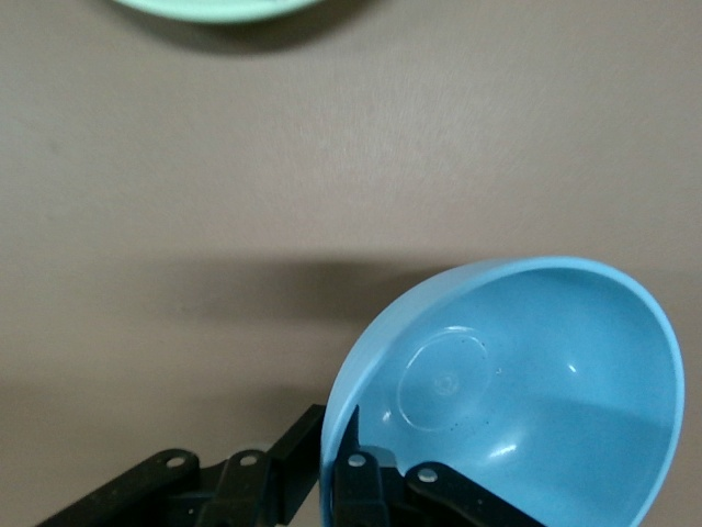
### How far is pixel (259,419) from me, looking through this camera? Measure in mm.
about 203 mm

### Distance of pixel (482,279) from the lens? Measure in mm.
about 128 mm

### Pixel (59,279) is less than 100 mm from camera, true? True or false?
false

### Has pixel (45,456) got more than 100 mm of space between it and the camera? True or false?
true

